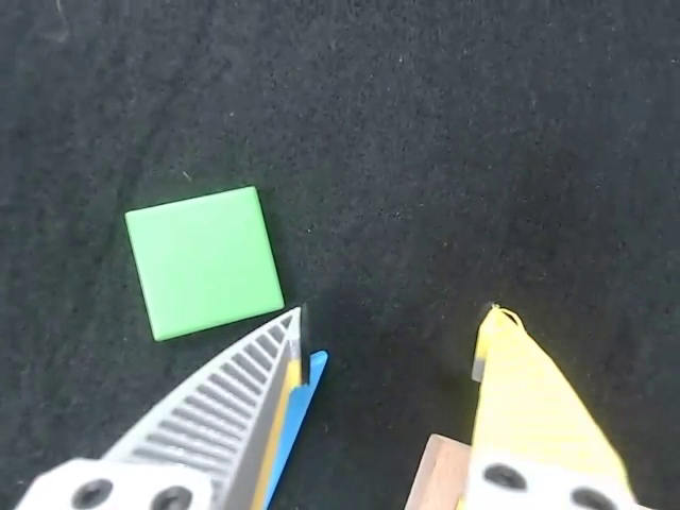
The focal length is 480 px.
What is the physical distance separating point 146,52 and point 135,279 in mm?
65

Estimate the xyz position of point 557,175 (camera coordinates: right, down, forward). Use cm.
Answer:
(7.4, -2.4, 15.7)

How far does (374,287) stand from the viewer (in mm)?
145

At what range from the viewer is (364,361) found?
0.468 ft

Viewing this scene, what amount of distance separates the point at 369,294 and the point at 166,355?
0.060 metres

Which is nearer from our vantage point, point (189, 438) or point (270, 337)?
point (189, 438)

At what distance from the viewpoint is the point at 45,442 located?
0.415 feet

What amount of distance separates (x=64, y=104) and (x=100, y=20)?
1.03 inches

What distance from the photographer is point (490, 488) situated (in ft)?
0.235

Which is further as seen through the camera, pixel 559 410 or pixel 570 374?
pixel 570 374

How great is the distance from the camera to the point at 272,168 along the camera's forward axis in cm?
14.2

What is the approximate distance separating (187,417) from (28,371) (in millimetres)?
67

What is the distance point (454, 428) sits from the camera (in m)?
0.146

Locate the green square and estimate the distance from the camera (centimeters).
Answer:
(204, 264), 12.7 centimeters

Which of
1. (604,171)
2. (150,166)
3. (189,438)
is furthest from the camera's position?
(604,171)

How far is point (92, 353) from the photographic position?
0.427ft

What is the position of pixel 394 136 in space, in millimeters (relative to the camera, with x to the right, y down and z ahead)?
(20, -35, 149)

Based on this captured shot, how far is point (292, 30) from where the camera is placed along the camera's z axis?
14.6cm
